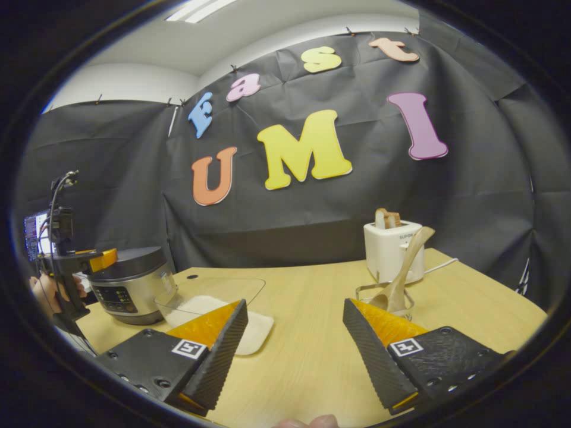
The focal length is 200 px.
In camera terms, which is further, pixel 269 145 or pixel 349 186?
pixel 269 145

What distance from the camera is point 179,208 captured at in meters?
1.03

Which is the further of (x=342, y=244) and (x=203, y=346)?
(x=342, y=244)

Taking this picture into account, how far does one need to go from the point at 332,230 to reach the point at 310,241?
98mm

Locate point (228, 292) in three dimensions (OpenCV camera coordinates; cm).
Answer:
(-17.9, 27.2, 54.2)

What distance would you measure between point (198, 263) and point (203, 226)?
0.858 ft

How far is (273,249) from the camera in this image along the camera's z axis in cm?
80.5

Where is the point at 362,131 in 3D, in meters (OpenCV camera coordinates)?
(0.275, -0.351, 0.619)

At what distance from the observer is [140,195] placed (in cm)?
99.6

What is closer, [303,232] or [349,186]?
[349,186]

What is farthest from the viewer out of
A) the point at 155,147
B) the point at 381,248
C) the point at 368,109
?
the point at 155,147

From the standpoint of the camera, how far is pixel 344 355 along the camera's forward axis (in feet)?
0.66

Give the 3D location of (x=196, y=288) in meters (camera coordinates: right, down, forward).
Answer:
(-0.326, 0.295, 0.607)

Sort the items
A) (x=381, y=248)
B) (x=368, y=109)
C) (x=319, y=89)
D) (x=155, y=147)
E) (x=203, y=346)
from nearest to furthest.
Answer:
(x=203, y=346) < (x=381, y=248) < (x=368, y=109) < (x=319, y=89) < (x=155, y=147)

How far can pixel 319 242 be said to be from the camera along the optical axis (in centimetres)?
72.5

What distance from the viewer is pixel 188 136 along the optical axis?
3.580ft

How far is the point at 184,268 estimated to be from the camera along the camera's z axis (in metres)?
1.07

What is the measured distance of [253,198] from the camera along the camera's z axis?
83.4 cm

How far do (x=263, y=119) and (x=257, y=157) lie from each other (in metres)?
0.22

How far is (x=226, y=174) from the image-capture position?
911 mm

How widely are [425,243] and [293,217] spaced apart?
1.729ft

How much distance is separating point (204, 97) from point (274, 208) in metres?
1.08

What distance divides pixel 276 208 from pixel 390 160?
477 millimetres
